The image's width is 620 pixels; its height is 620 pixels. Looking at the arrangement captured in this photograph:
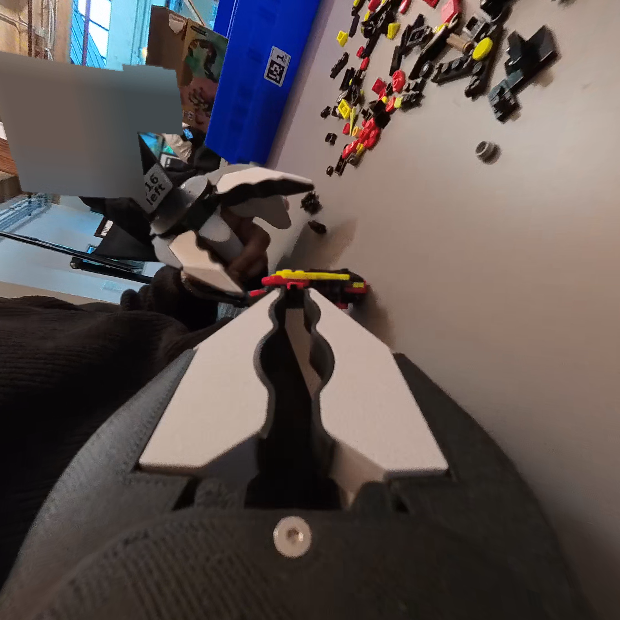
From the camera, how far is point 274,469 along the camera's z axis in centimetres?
20.7

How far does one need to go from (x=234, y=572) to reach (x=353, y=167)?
26.2cm

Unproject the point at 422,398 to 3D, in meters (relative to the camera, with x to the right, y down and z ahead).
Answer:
(0.028, 0.022, 0.080)

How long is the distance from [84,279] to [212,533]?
4844 millimetres

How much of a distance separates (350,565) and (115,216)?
1222 millimetres

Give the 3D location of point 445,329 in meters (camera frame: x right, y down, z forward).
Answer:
(0.059, 0.009, 0.142)

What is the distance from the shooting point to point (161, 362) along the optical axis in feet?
0.921

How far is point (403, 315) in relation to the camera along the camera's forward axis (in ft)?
0.549

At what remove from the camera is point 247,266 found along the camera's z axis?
32.8 centimetres

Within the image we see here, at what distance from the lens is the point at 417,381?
0.085 metres

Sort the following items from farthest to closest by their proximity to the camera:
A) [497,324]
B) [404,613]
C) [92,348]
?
[92,348] → [497,324] → [404,613]

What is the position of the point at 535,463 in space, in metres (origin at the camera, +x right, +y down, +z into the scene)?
(0.070, 0.048, 0.100)

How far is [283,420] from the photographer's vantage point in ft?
0.772

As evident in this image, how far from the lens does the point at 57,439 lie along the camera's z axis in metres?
0.209

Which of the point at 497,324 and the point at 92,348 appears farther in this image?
the point at 92,348

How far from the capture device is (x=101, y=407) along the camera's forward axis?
0.780 ft

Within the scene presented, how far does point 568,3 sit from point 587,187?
7.9cm

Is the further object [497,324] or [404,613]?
[497,324]

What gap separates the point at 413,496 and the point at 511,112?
154 millimetres

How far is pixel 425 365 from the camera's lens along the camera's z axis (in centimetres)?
14.7

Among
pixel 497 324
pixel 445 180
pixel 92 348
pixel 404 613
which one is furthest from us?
pixel 92 348

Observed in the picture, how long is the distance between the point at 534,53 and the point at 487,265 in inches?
3.30
